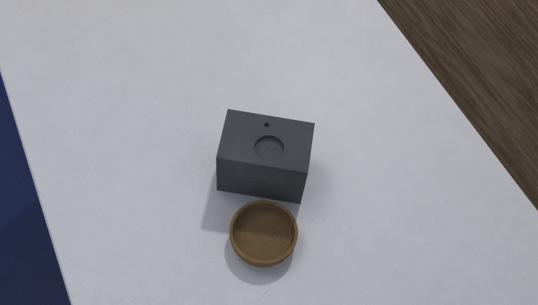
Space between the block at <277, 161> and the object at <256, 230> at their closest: 0.013 m
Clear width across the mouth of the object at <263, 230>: 0.064 m
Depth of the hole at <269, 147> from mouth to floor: 0.005 m
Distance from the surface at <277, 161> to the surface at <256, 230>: 0.082 m
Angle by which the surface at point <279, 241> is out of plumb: 90 deg
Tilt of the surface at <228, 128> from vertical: 90 deg
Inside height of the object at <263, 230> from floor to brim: 0.016 m
